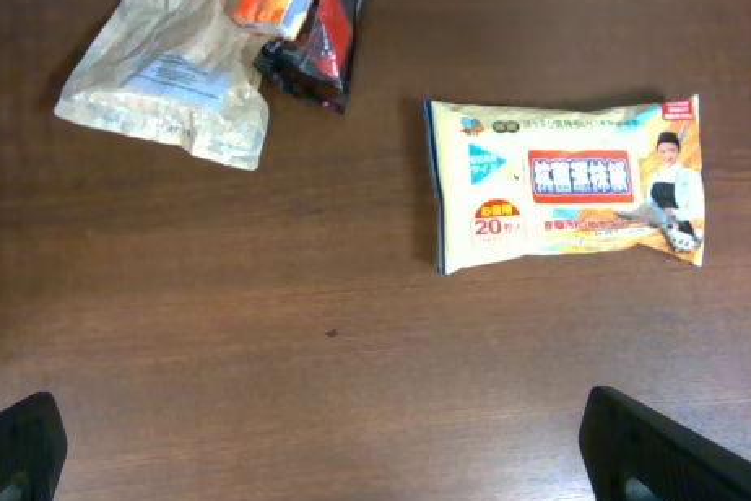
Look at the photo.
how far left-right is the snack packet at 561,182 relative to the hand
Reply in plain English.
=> 17.7 cm to the right or so.
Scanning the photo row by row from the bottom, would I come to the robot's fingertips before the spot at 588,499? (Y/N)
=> N.
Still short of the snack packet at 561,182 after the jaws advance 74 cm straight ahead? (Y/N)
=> N.
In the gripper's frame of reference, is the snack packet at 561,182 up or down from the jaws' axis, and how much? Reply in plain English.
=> It's 7.0 cm down.
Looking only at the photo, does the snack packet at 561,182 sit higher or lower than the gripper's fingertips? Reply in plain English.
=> The snack packet at 561,182 is higher in the photo.
